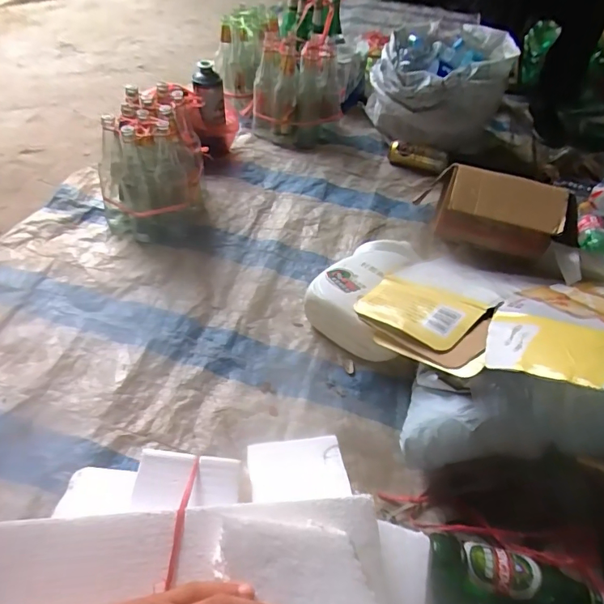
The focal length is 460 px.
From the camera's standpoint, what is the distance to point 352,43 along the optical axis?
147.0 centimetres

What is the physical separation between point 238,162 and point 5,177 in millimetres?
630

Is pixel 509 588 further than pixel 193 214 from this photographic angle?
No

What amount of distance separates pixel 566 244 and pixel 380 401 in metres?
0.439

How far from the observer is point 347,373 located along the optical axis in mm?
843

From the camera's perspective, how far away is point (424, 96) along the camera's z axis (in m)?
1.251

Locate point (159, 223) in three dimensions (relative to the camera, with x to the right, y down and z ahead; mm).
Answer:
(-348, -193, 1115)

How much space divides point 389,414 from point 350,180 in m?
0.725

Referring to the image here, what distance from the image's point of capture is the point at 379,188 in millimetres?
1272

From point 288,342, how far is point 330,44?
0.911 m

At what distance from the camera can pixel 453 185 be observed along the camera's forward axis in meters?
0.828

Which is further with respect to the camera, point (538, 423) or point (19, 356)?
point (19, 356)

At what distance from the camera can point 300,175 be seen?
128.9 cm

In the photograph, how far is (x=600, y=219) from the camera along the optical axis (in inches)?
46.61

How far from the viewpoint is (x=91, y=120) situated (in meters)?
1.417

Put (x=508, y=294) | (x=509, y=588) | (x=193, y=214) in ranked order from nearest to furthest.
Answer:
(x=509, y=588), (x=508, y=294), (x=193, y=214)

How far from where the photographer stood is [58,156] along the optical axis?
4.301ft

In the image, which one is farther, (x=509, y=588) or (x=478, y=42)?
(x=478, y=42)

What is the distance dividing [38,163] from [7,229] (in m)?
0.297

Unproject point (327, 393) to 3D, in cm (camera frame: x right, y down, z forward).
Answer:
(4.5, 16.2, 81.1)

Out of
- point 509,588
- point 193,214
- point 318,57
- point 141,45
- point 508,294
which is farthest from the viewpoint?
point 141,45

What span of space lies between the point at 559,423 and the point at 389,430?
267mm

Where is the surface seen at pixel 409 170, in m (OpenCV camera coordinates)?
(0.314, -0.385, 1.333)
